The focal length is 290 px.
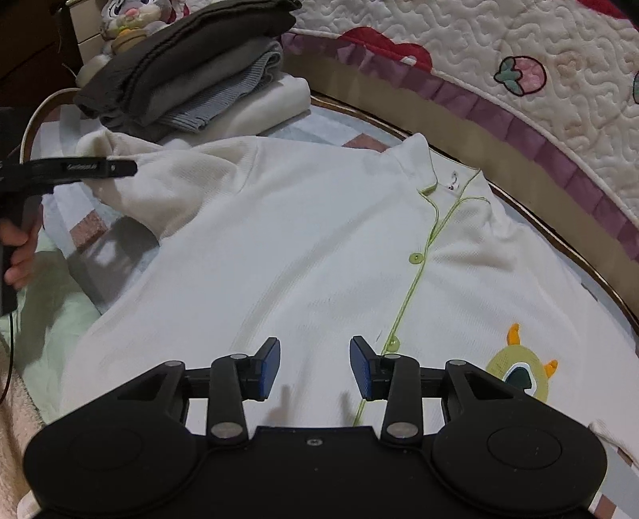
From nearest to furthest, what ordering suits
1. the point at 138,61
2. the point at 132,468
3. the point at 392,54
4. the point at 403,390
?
the point at 132,468 < the point at 403,390 < the point at 138,61 < the point at 392,54

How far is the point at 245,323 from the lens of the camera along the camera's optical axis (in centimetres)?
27.5

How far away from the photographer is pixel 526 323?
0.910 feet

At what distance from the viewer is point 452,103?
373mm

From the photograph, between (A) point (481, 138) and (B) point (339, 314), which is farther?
(A) point (481, 138)

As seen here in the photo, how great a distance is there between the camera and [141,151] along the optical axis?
0.282m

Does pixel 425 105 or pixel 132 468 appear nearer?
pixel 132 468

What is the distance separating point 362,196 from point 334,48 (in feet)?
1.078

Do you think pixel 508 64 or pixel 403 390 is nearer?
pixel 403 390

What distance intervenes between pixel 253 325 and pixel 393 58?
0.450 m

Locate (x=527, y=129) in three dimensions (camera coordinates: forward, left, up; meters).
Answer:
(0.309, -0.309, 0.212)

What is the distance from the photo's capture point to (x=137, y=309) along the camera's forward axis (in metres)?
0.270

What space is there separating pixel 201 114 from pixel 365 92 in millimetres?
311

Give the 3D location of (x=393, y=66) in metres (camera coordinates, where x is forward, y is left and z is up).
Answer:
(0.384, -0.129, 0.342)

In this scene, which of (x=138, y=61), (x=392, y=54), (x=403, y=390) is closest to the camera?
(x=403, y=390)

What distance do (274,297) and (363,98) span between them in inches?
16.92

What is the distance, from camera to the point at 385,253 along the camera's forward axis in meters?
0.320

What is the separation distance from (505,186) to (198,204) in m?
0.468

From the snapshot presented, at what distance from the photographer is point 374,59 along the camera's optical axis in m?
0.395

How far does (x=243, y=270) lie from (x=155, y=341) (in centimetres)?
11.8

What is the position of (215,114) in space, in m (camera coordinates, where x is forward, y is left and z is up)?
(0.342, 0.133, 0.217)

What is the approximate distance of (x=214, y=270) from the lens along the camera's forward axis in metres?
0.303

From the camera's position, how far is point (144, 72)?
9.71 inches
